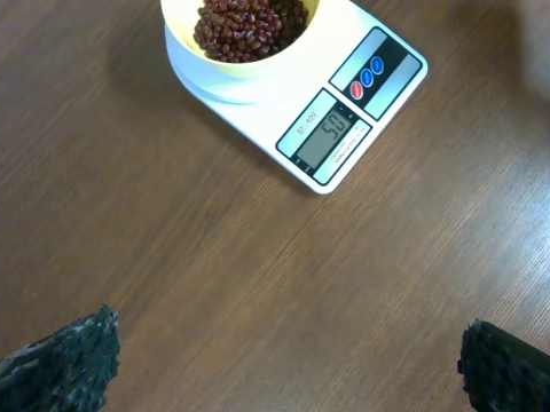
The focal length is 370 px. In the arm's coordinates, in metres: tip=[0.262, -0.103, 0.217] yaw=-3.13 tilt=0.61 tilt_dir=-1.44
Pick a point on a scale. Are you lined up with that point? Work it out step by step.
Scale: at (337, 126)
Where the gripper would land, going straight down: (315, 286)
Error right in the image ≈ 0.019 m
Error up in the image ≈ 0.136 m
Image right, in the arm's axes = (cos(yaw), sin(yaw)) = (cos(-3.13), sin(-3.13)) = (-1.000, -0.012)
Image up, in the arm's axes = (-sin(yaw), cos(yaw)) = (0.012, -1.000)
Move = error right * image right + error up * image up = 0.019 * (-1.000, -0.012) + 0.136 * (0.012, -1.000) = (-0.017, -0.136) m
New position = tip + move = (0.262, -0.103) + (-0.017, -0.136) = (0.245, -0.239) m
Length of the move = sqrt((-0.017)^2 + (-0.136)^2) = 0.137 m
Lined up (within 0.02 m)? 0.137 >= 0.02, so no
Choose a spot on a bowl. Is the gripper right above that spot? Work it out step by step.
Bowl: at (238, 69)
Where the gripper would land, going straight down: (315, 286)
Error right in the image ≈ -0.053 m
Error up in the image ≈ 0.158 m
Image right, in the arm's axes = (cos(yaw), sin(yaw)) = (cos(-3.13), sin(-3.13)) = (-1.000, -0.012)
Image up, in the arm's axes = (-sin(yaw), cos(yaw)) = (0.012, -1.000)
Move = error right * image right + error up * image up = -0.053 * (-1.000, -0.012) + 0.158 * (0.012, -1.000) = (0.055, -0.157) m
New position = tip + move = (0.262, -0.103) + (0.055, -0.157) = (0.317, -0.260) m
Length of the move = sqrt(0.055^2 + (-0.157)^2) = 0.166 m
Lined up (within 0.02 m)? 0.166 >= 0.02, so no
